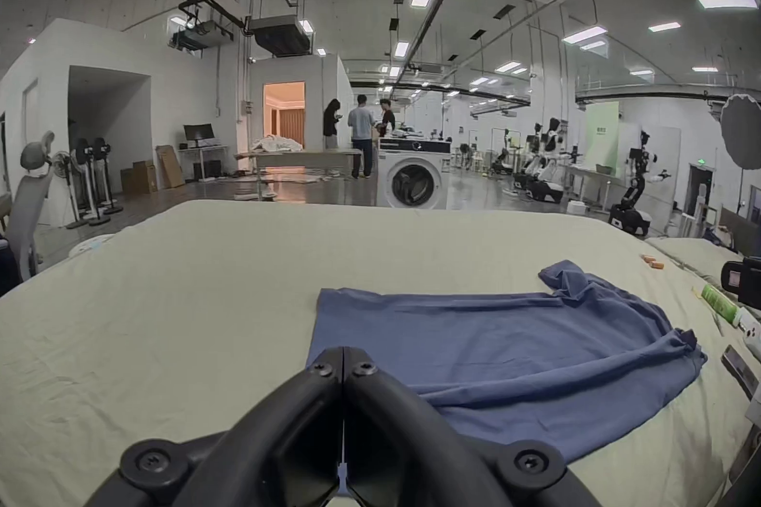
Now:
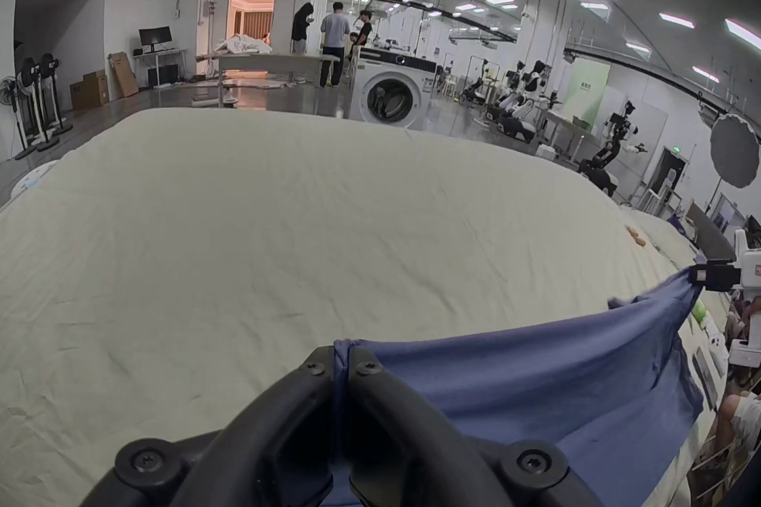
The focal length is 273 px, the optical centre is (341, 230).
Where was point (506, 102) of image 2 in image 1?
[531, 167]
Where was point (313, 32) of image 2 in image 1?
[343, 127]
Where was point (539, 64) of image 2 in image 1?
[554, 121]
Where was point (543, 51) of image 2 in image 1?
[556, 107]
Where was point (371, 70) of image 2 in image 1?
[391, 158]
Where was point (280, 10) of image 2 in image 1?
[310, 108]
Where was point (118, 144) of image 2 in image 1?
[170, 225]
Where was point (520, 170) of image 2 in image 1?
[527, 226]
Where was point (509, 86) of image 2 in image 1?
[531, 150]
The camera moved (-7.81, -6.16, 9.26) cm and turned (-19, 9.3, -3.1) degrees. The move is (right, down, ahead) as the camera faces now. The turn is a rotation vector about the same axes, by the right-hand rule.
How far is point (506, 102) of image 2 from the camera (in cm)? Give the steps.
Same point in image 1: (531, 167)
Lens distortion: too large to triangulate
Depth by eye ≈ 451.6 cm
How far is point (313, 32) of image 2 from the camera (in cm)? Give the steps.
Same point in image 1: (343, 127)
Lens distortion: too large to triangulate
Depth by eye ≈ 484.1 cm
